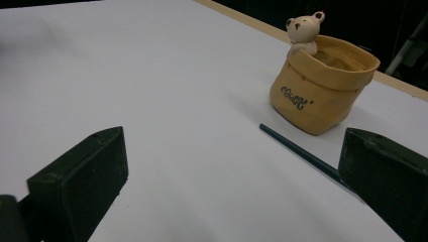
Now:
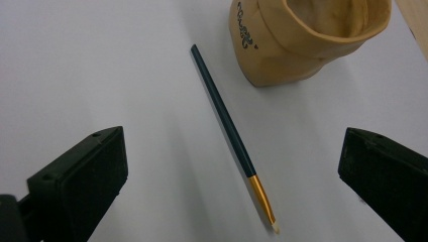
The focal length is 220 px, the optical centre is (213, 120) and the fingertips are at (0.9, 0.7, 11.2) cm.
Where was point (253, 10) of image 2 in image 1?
[300, 81]
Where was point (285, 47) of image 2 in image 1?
[336, 89]
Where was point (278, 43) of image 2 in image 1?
[329, 89]
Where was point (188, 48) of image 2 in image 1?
[257, 127]
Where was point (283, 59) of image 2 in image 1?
[334, 100]
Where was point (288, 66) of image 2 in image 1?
[339, 103]
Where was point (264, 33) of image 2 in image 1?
[316, 89]
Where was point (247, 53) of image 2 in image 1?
[304, 111]
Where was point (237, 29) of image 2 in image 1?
[288, 102]
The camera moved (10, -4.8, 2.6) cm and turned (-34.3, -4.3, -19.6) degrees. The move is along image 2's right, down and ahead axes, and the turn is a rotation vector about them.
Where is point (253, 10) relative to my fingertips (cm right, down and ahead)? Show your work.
Match in image 1: (300, 81)
Lens distortion: small
Corrected for the turn = (300, 81) rotated by (34.3, 4.3, 19.6) degrees = (390, -42)
Shift in x = 390 - 253 = 137 px
Pixels from centre = 390 - 213 = 177 px
Depth = (focal length · move right - pixels from centre · move ahead) / shift = (220 · 10 - 177 · 2.6) / 137 = (2200 - 460.2) / 137 = 1739.8 / 137 = 12.7 cm
Right of the camera = (x - centre x) · depth / focal length = (253 - 213) · 12.7 / 220 = 2.3 cm
Down from the camera = (y - centre y) · depth / focal length = (10 - 120) · 12.7 / 220 = -6.3 cm
From the fingertips = (right, down, depth) - fingertips = (2.3, -6.3, 12.7) - (0.9, 0.7, 11.2) = (1.4, -7.0, 1.5) cm
Between the fingers? no
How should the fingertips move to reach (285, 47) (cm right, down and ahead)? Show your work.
Match in image 1: (336, 89)
Lens distortion: small
Corrected for the turn = (336, 89) rotated by (34.3, 4.3, 19.6) degrees = (425, -13)
Shift in x = 425 - 285 = 140 px
Pixels from centre = 425 - 213 = 212 px
Depth = (focal length · move right - pixels from centre · move ahead) / shift = (220 · 10 - 212 · 2.6) / 140 = (2200 - 551.2) / 140 = 1648.8 / 140 = 11.8 cm
Right of the camera = (x - centre x) · depth / focal length = (285 - 213) · 11.8 / 220 = 3.9 cm
Down from the camera = (y - centre y) · depth / focal length = (47 - 120) · 11.8 / 220 = -3.9 cm
From the fingertips = (right, down, depth) - fingertips = (3.9, -3.9, 11.8) - (0.9, 0.7, 11.2) = (3.0, -4.6, 0.6) cm
Between the fingers? no
